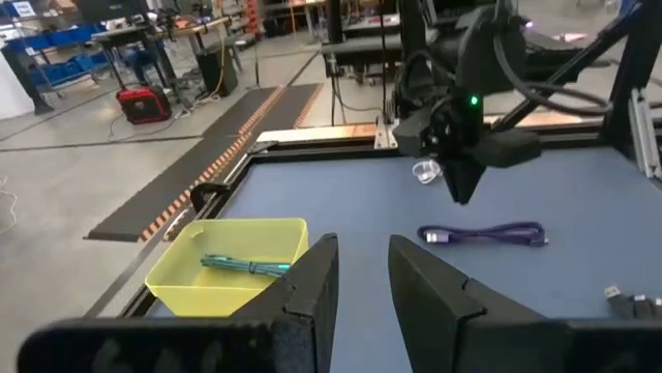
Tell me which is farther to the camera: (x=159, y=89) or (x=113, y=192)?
(x=159, y=89)

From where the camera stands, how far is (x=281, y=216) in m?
0.593

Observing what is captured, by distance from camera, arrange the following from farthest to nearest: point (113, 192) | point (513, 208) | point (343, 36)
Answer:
point (113, 192)
point (343, 36)
point (513, 208)

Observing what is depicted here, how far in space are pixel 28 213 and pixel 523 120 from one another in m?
3.319

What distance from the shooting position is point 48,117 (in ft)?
15.079

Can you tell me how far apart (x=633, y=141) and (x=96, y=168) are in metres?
3.629

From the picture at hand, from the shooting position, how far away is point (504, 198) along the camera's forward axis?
537mm

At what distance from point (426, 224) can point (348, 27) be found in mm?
806

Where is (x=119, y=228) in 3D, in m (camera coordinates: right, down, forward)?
(-1.405, 0.253, 2.175)

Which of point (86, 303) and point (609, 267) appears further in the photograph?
point (86, 303)

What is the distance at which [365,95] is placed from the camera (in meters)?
3.535

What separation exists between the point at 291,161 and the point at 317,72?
4026 millimetres

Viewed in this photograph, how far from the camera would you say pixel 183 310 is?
42.4cm

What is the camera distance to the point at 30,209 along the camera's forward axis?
102.18 inches

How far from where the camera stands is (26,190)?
2877 millimetres

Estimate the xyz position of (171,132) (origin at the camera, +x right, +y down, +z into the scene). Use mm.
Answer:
(-1709, -604, 3498)

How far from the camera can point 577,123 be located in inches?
26.19
